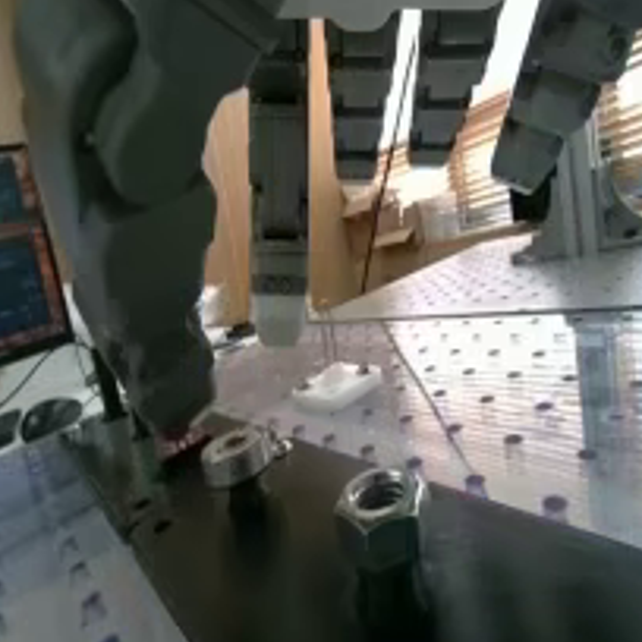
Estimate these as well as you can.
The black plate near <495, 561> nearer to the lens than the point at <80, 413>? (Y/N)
Y
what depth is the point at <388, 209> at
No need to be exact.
approx. 3.27 meters
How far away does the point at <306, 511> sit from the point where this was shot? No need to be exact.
approx. 0.13 meters
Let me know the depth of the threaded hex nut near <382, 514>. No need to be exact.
approx. 0.09 meters
